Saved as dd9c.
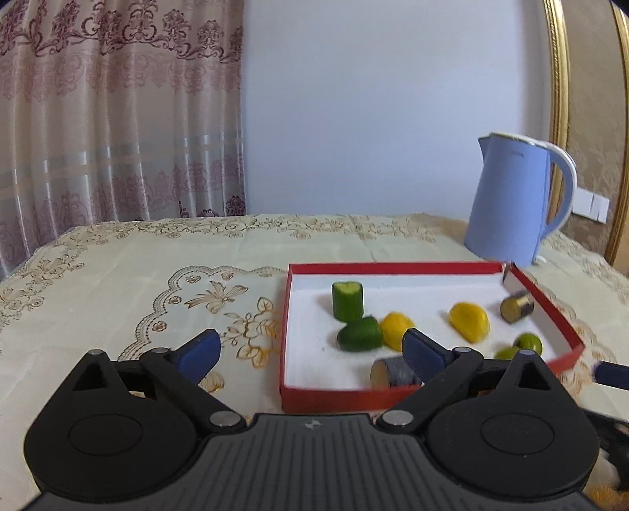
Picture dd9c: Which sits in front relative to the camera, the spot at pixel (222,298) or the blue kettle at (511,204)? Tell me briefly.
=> The spot at pixel (222,298), by the look of it.
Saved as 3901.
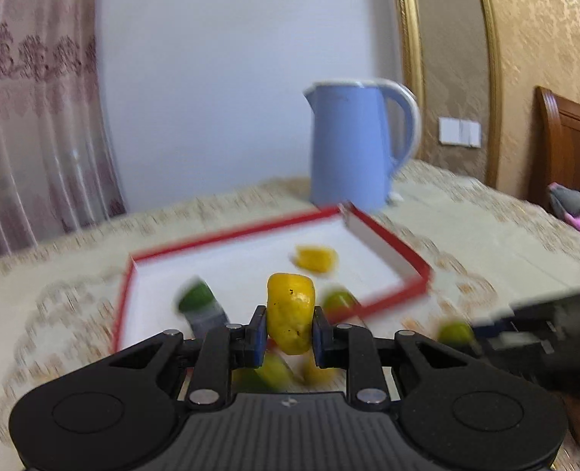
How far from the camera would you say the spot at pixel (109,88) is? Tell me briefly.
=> 95.8 centimeters from the camera.
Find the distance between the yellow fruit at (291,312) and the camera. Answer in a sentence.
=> The yellow fruit at (291,312) sits about 13.2 centimeters away.
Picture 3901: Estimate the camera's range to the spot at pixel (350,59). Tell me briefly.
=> 87.7 centimeters.
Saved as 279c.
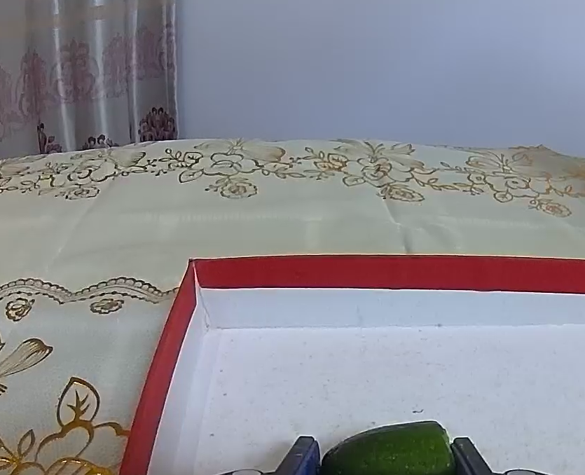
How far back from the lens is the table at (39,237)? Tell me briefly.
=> Maybe 32.1 centimeters.
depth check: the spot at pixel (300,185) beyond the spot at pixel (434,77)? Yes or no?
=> No
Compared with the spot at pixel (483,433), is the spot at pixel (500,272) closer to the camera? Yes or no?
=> No
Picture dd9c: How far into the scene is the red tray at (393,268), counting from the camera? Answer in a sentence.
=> The depth is 36.2 centimeters.
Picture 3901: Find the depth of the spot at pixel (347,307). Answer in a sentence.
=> The spot at pixel (347,307) sits about 23.7 centimeters away.
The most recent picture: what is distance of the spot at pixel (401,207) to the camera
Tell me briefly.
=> About 35.9 centimeters from the camera.
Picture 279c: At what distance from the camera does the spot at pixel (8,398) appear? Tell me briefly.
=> 19.5 centimeters, roughly.
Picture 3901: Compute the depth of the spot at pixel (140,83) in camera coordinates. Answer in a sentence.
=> The camera is 96.2 centimeters from the spot at pixel (140,83).
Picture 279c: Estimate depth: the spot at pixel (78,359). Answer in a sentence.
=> The depth is 21.7 centimeters.
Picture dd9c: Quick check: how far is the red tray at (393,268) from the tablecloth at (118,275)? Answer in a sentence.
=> It's about 39.5 centimeters.
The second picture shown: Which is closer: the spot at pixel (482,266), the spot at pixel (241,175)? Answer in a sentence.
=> Pretty sure it's the spot at pixel (482,266).
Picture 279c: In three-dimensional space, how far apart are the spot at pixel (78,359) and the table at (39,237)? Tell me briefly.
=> Straight line: 13.7 centimeters.
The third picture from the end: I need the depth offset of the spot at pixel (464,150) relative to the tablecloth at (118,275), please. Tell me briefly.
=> Close to 55.4 centimeters.
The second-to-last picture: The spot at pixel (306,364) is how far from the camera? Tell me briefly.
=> Approximately 19.5 centimeters.
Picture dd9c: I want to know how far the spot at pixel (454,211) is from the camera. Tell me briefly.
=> Roughly 105.7 centimeters.
